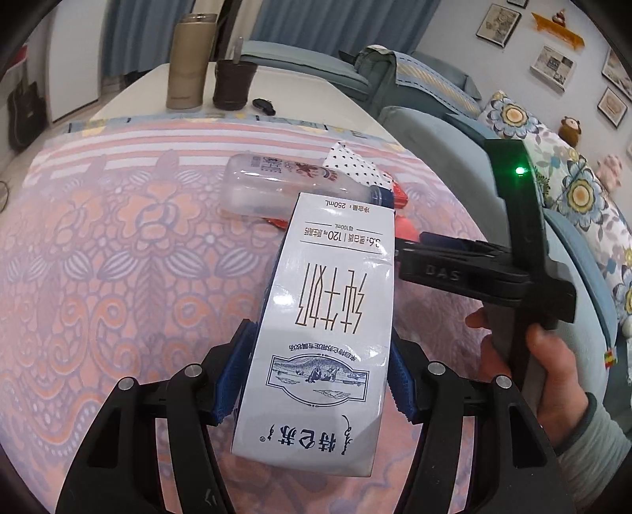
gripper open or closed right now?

Partly open, jaws around a carton

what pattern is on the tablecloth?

It has a floral, paisley-like print in pinks and purples, with a striped band near the far end.

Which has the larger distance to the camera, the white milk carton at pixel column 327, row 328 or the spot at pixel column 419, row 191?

The spot at pixel column 419, row 191

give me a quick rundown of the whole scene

A black gripper with blue pads has a white carton between its jaws, over a table with a patterned pink cloth. A clear bottle lies behind the carton, and a person's hand holds another black device on the right. In the background there's a tan tumbler and a dark cup on a white surface, blue-grey sofas with floral cushions, and framed pictures on the wall.

